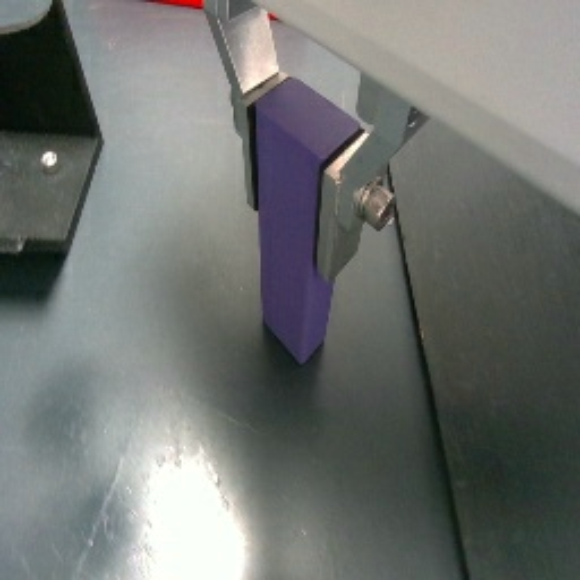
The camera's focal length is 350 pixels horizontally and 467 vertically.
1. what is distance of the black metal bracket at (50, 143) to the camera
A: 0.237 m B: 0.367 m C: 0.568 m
A: 0.237 m
